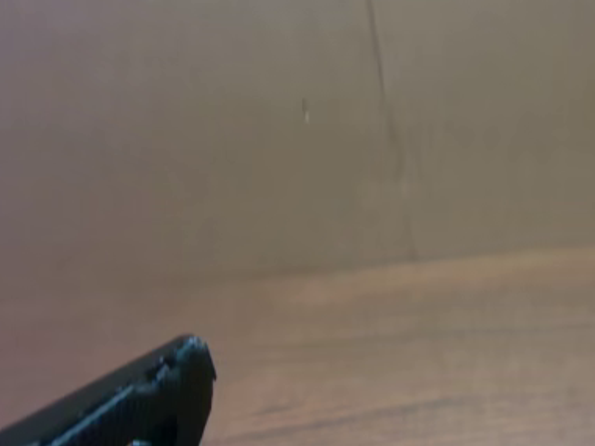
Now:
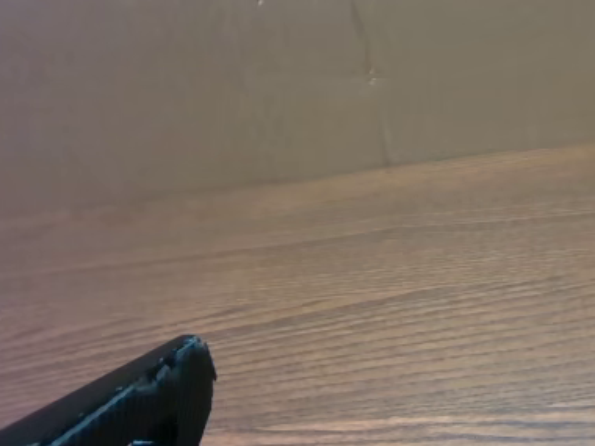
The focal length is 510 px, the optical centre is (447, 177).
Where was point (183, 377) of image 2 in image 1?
on the gripper
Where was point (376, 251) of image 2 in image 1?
[405, 353]
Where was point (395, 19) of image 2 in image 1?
[425, 132]
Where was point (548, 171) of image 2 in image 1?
[565, 274]
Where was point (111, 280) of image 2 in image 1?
hidden
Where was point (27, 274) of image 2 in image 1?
[78, 362]
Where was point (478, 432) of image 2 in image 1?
out of view
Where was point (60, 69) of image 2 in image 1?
[122, 169]
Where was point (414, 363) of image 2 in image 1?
out of view
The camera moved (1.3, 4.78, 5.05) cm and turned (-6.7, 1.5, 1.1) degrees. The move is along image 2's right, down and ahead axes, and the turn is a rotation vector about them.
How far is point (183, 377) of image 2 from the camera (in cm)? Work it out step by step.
Same point in image 1: it moves with the camera, so can't triangulate
Depth by eye ≈ 8.5 cm
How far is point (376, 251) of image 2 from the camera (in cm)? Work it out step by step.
Same point in image 1: (405, 353)
Lens distortion: small
With the camera's turn undone = (405, 353) rotated by (6.7, -1.5, -1.1) degrees = (396, 290)
Parallax in y = 290 − 251 = 39 px
Pixels from centre = 290 − 177 = 113 px
Depth = (focal length × move down − pixels from centre × move ahead) ÷ parallax = (510 × 4.78 − 113 × 5.05) ÷ 39 = (2437.8 − 570.65) ÷ 39 = 1867.15 ÷ 39 = 47.9 cm
